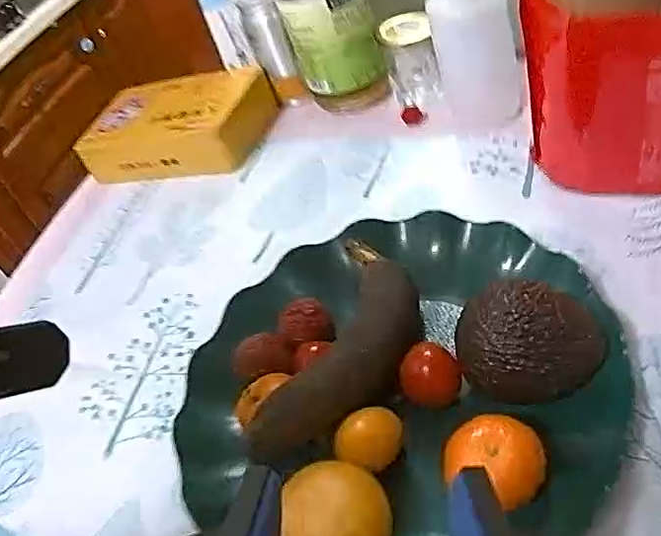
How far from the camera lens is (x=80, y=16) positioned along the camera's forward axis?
138.8cm

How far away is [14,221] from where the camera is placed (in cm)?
122.0

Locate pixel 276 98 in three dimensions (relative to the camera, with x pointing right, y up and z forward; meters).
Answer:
(-0.053, 0.163, 0.563)

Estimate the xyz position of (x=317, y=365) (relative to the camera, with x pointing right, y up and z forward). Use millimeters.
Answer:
(-6, -47, 292)

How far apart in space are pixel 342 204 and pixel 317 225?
25mm

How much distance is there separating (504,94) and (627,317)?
8.41 inches

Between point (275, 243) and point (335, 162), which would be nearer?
point (275, 243)

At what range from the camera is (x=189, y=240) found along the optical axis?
0.47 m

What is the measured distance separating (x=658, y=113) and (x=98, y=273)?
17.01 inches

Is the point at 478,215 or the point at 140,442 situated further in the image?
the point at 478,215

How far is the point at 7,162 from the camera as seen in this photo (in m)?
1.24

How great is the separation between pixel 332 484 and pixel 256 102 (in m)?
0.38

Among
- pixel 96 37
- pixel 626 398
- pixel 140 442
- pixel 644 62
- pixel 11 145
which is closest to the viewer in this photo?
pixel 626 398

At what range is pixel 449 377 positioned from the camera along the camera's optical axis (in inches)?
11.10

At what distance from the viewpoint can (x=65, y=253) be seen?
52.2 cm

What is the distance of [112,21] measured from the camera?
149.2 cm

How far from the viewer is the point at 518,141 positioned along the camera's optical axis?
17.23 inches

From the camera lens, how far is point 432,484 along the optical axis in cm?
27.6

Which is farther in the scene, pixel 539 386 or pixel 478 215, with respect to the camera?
pixel 478 215

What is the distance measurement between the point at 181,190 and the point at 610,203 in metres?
0.35

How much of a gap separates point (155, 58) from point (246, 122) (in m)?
1.31

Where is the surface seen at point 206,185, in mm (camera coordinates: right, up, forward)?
(-108, 73, 517)

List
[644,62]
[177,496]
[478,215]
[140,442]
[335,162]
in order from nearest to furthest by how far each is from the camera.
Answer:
[644,62], [177,496], [140,442], [478,215], [335,162]
